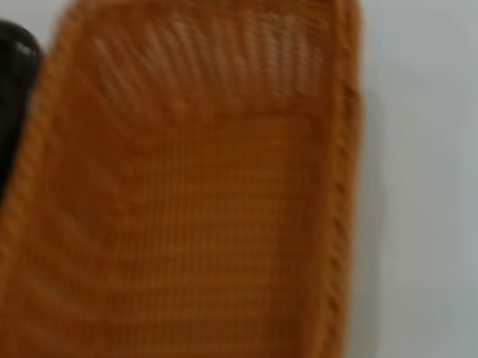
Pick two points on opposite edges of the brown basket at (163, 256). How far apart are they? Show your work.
Real size ≈ 20.0 cm
Opposite edges: (10, 182), (350, 213)
Apparent size = √((350 − 10)² + (213 − 182)²) = 341 px
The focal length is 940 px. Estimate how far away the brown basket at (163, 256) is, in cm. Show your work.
Distance from the camera = focal length × real size / apparent size = 940 × 20.0 / 341 = 55.1 cm
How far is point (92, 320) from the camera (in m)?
0.573
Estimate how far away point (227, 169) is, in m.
0.626
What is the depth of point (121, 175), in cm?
63.6
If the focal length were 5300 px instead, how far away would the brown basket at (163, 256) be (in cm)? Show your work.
Distance from the camera = focal length × real size / apparent size = 5300 × 20.0 / 341 = 310.9 cm
